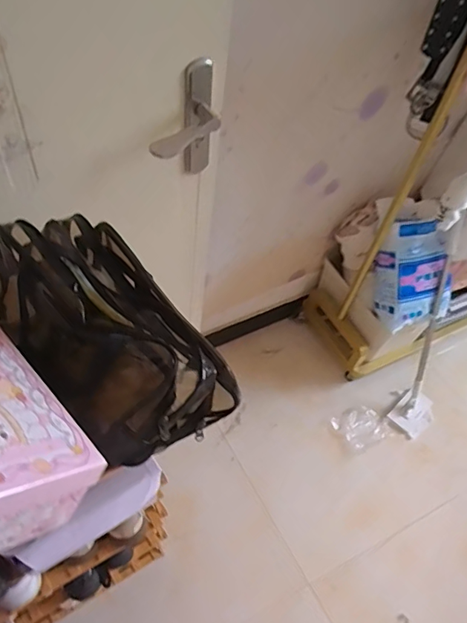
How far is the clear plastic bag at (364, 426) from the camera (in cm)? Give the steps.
Edges: (341, 438), (380, 414)
Real span ≈ 14.4 cm
Span in the image = √((380 − 341)² + (438 − 414)²) = 46 px
Focal length ≈ 480 px
Distance = focal length × real span ÷ span in the image = 480 × 14.4 ÷ 46 = 150.3 cm
